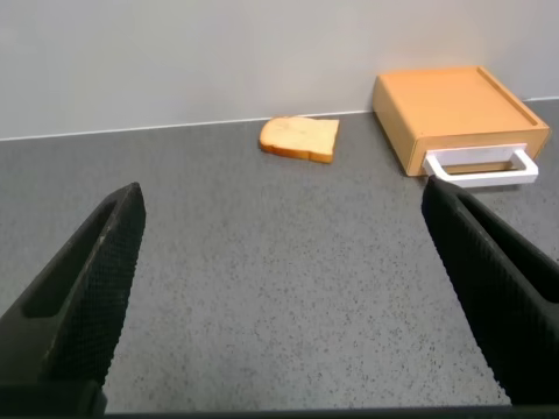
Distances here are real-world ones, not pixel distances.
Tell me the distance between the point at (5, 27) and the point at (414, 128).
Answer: Around 67.5 cm
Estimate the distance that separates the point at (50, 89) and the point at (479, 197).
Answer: Around 74.9 cm
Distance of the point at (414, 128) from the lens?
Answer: Around 57.2 cm
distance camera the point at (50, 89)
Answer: Around 65.9 cm
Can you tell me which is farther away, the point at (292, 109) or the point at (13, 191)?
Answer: The point at (292, 109)
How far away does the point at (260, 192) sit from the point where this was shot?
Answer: Around 59.1 cm
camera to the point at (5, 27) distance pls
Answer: Around 58.3 cm
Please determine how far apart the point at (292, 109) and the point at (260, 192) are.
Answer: Around 22.9 cm
